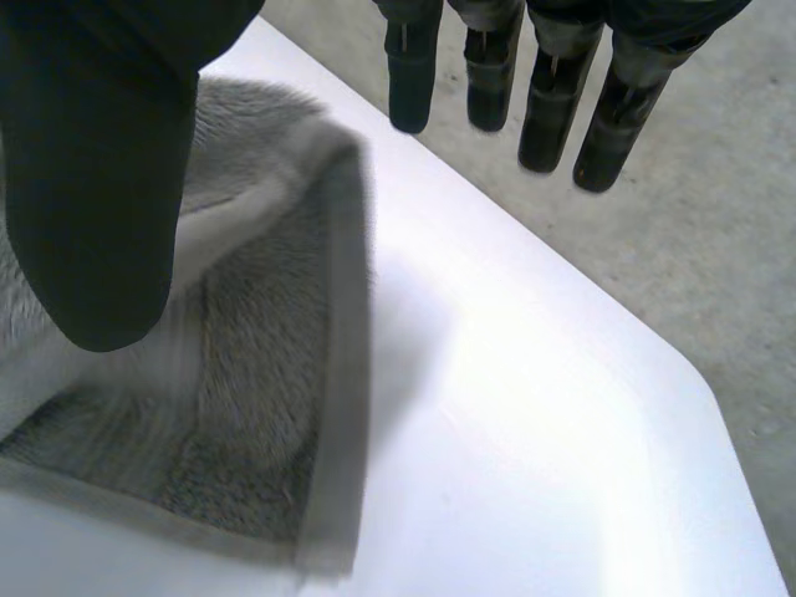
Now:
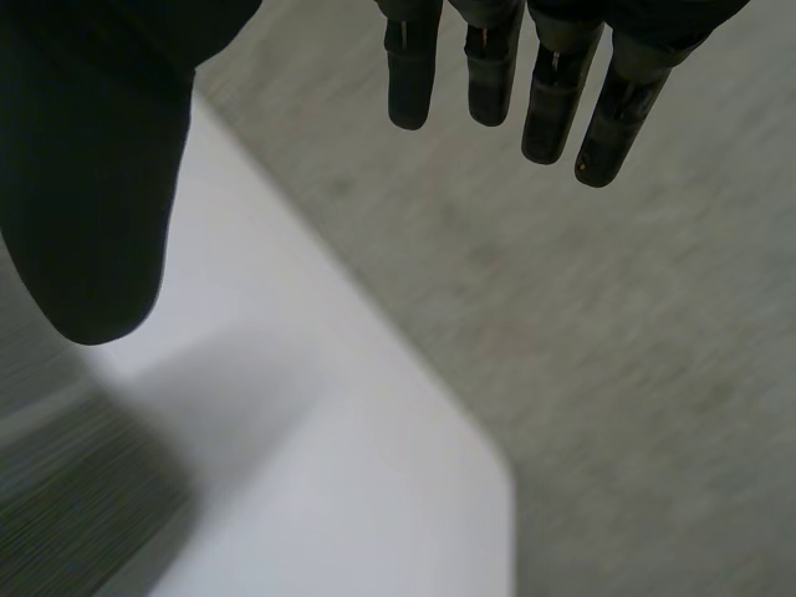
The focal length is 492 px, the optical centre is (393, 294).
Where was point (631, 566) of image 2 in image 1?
out of view
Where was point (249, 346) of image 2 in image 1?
[399, 279]
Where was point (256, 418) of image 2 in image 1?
[432, 358]
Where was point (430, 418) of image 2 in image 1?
[606, 329]
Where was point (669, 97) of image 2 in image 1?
out of view
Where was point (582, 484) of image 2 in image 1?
out of view
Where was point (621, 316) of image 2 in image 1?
out of view
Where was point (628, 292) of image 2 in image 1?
out of view
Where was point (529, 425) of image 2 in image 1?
[723, 320]
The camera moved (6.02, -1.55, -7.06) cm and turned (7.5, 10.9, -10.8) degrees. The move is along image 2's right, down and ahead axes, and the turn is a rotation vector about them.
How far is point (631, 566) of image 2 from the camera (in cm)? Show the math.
Match in image 1: out of view, so can't triangulate
Depth by eye ~ 67.9 cm
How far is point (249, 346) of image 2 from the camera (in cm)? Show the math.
Match in image 1: (399, 279)
Lens distortion: small
Corrected for the turn = (399, 279) rotated by (-7.5, -10.9, 10.8) degrees = (301, 336)
Disparity in x = 301 - 249 = 52 px
Pixels from centre = 301 - 393 = -92 px
Depth = (focal length * move right - pixels from centre * move ahead) / disparity = (492 * 6.02 - (-92) * (-7.06)) / 52 = (2961.84 - 649.52) / 52 = 2312.32 / 52 = 44.5 cm
